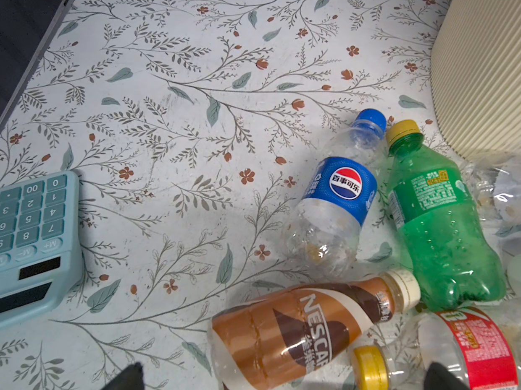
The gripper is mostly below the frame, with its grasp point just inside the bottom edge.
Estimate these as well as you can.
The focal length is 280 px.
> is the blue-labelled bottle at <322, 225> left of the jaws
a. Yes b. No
b.
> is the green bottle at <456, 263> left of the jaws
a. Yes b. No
b.
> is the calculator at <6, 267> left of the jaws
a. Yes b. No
a.
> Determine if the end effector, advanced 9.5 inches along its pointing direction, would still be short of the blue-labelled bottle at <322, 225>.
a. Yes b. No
b.
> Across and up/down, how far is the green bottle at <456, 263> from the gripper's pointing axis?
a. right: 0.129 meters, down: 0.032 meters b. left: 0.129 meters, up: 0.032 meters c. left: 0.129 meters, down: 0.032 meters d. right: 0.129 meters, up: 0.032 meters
a.
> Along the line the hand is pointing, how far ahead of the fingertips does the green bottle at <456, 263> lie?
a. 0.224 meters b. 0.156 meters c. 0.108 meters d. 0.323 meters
c.
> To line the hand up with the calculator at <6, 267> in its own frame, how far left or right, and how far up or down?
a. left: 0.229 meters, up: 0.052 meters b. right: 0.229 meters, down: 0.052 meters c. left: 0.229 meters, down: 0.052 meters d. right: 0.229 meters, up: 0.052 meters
c.
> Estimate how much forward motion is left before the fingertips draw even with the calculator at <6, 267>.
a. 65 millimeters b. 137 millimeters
b.
